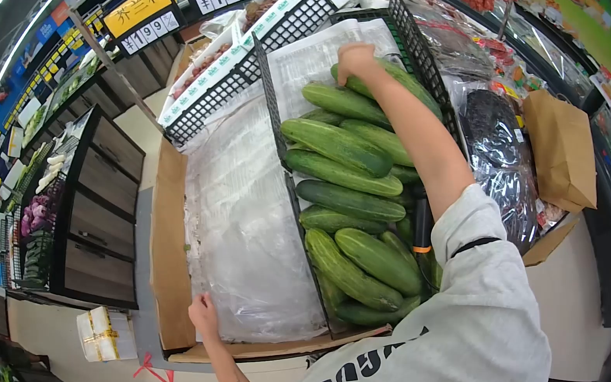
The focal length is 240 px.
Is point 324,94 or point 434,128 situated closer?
point 434,128

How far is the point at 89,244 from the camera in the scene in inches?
43.09

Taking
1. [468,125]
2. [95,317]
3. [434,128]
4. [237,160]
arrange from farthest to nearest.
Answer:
[95,317], [237,160], [468,125], [434,128]

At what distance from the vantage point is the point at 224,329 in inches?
21.02

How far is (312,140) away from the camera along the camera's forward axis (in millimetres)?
419

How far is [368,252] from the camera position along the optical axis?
42.3cm

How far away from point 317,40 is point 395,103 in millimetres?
370

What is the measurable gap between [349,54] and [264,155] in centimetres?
33.7

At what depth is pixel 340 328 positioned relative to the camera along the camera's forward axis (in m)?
0.51

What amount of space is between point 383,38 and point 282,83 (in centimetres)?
30.3

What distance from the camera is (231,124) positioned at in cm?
75.3

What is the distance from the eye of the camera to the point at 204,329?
1.332 ft

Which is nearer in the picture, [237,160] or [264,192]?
[264,192]

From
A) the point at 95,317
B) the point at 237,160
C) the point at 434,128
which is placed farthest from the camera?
the point at 95,317

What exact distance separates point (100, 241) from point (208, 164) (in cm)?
130.9

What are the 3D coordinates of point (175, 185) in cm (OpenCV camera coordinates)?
(-44.5, -1.6, 73.7)

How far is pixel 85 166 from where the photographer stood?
4.035 feet

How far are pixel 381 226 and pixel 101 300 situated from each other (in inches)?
69.29

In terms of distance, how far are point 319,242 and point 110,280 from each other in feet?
4.89

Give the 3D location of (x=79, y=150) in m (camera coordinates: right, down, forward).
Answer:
(-1.663, -0.275, 1.155)

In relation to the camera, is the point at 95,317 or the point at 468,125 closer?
the point at 468,125

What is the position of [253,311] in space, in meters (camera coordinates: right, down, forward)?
(-0.104, 0.248, 0.440)

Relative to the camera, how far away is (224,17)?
0.93 m
